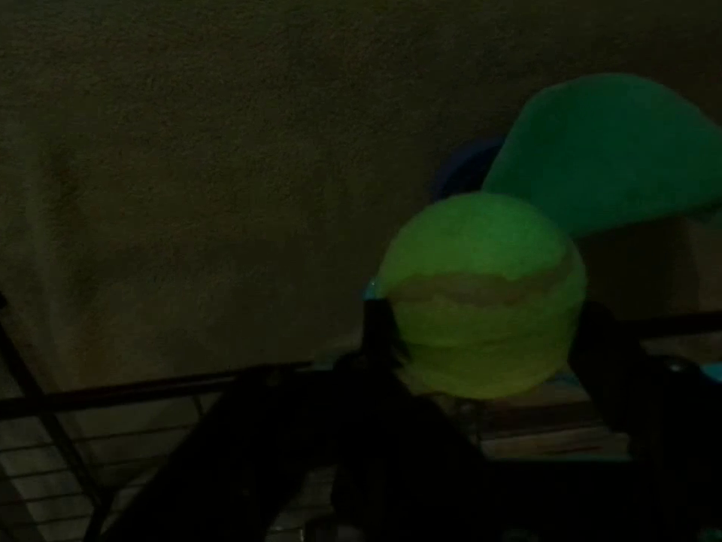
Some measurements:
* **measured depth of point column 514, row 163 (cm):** 39.8
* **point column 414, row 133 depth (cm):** 42.4
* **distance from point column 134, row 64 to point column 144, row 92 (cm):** 1.9
